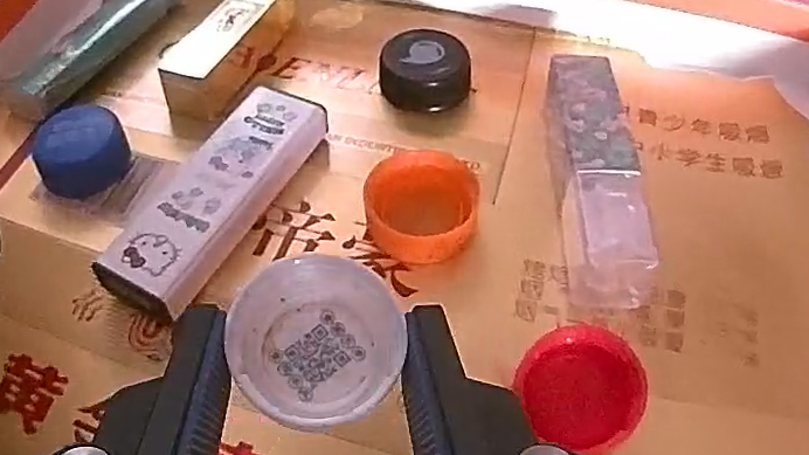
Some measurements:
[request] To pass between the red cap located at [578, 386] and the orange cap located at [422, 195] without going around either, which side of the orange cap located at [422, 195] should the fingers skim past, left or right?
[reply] right
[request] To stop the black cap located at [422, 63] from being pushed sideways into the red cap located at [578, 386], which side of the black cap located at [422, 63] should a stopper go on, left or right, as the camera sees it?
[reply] right
